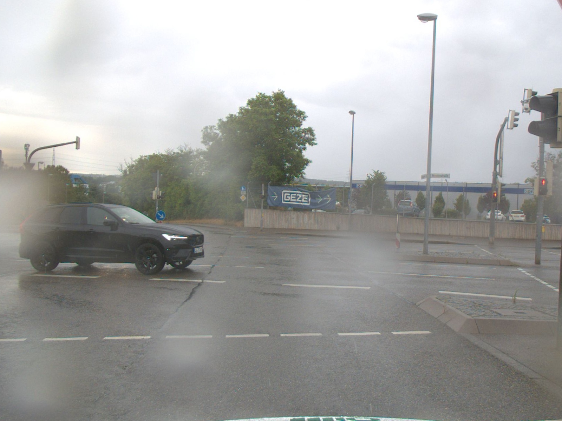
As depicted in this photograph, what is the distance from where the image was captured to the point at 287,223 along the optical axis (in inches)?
1726

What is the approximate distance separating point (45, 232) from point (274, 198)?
102 feet

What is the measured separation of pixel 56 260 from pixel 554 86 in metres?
12.0

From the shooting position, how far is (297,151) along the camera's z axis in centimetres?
4917

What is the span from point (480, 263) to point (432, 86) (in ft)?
20.0

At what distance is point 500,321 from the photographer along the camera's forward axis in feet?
24.2

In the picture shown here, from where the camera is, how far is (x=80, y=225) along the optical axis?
14134mm

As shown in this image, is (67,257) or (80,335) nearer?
(80,335)

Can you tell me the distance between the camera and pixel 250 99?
49.4 meters

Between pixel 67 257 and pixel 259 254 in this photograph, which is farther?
pixel 259 254

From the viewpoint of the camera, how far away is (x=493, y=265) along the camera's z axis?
55.3ft

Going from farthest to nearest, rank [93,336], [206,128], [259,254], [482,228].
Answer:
1. [206,128]
2. [482,228]
3. [259,254]
4. [93,336]

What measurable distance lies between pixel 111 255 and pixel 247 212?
33137 mm

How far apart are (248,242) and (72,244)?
1326 cm

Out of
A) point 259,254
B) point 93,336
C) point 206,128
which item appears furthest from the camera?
point 206,128

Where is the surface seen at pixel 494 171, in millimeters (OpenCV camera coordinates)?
(11812, -2077, 30888)

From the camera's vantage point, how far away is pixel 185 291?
1066cm

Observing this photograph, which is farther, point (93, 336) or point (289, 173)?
point (289, 173)

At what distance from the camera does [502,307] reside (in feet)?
27.0

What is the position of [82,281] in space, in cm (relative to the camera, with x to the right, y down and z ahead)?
(-420, 143, 1221)

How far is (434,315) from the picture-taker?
319 inches

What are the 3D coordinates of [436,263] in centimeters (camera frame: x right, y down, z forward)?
(477, 155, 1723)

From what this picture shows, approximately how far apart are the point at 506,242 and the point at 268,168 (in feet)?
73.7
